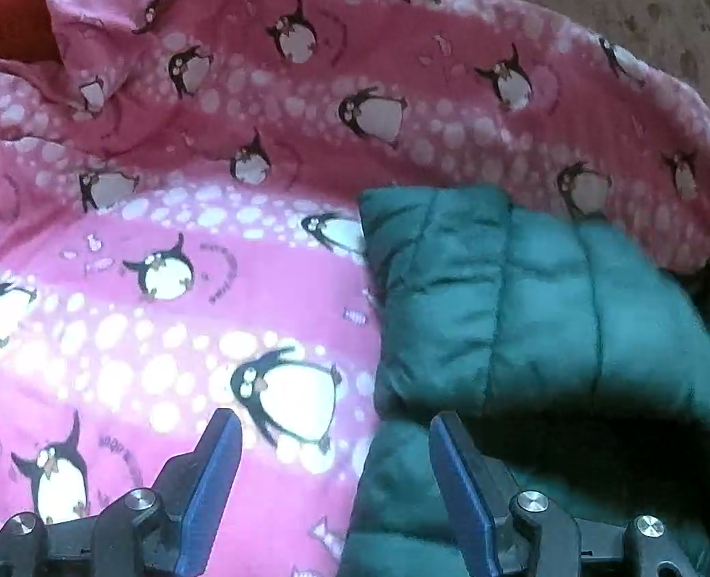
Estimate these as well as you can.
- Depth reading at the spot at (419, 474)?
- 0.144 m
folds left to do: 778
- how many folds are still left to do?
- there are 778 folds left to do.
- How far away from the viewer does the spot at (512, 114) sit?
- 0.310 m
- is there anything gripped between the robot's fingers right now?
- no, the gripper is open and isn't holding anything.
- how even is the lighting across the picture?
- uneven, bright lower left, dimmer elsewhere
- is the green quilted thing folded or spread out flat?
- it looks folded over on itself.
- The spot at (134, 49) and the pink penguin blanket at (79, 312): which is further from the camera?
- the spot at (134, 49)
